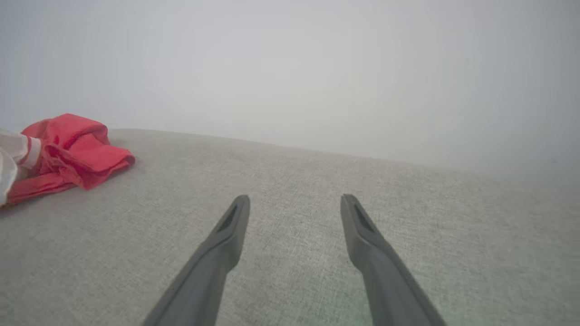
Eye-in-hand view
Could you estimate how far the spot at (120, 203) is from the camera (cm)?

The spot at (120, 203) lies at roughly 23.3 cm from the camera.

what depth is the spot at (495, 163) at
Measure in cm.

Along the camera's viewing axis, the spot at (495, 163) is 35.6 cm out.

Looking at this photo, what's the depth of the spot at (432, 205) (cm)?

From where the picture was taken, the spot at (432, 205) is about 19.5 cm away.

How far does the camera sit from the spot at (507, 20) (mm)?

The spot at (507, 20) appears at a camera distance of 268 mm.

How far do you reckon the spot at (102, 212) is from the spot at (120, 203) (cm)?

Straight-line distance, the spot at (102, 212) to the spot at (120, 203): 1.7 cm.

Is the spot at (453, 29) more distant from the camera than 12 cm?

Yes

